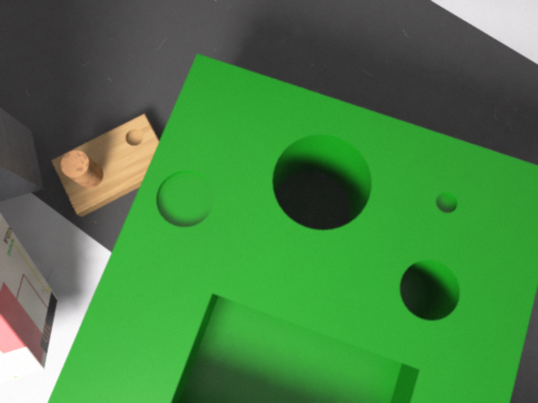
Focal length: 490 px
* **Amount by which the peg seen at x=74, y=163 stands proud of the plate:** 2.4 centimetres
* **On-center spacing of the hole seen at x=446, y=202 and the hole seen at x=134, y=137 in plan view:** 16.9 centimetres
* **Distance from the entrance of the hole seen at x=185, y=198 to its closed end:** 0.3 centimetres
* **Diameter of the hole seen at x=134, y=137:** 1.1 centimetres
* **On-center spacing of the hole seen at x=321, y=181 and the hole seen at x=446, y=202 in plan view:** 5.8 centimetres
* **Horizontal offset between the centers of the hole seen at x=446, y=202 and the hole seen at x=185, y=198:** 12.0 centimetres
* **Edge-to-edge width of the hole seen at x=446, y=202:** 1.0 centimetres
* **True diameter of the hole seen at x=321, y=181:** 4.6 centimetres
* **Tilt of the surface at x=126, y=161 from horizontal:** 0°
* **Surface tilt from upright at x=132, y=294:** 90°
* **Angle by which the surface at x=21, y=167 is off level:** 90°
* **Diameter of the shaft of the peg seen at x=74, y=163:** 1.5 centimetres
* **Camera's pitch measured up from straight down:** 13°
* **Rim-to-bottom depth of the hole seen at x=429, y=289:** 4.6 centimetres
